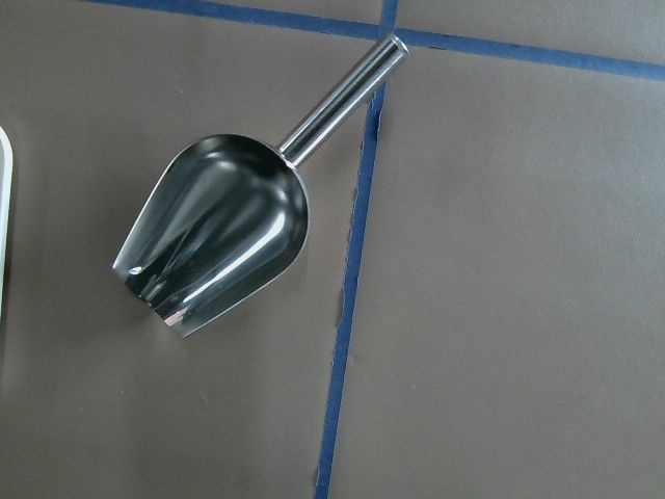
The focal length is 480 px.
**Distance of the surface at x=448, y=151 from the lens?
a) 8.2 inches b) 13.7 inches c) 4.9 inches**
b

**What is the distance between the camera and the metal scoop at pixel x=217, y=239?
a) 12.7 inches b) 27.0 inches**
a

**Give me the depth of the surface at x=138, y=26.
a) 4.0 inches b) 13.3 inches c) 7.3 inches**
b

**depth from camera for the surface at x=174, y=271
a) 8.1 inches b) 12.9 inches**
b

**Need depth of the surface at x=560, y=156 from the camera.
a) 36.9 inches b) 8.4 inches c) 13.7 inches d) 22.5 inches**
c

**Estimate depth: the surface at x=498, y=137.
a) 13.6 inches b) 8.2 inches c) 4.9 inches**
a

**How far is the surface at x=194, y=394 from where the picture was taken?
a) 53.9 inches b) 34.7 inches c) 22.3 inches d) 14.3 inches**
d

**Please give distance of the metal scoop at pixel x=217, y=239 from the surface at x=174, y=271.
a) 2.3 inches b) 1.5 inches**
b

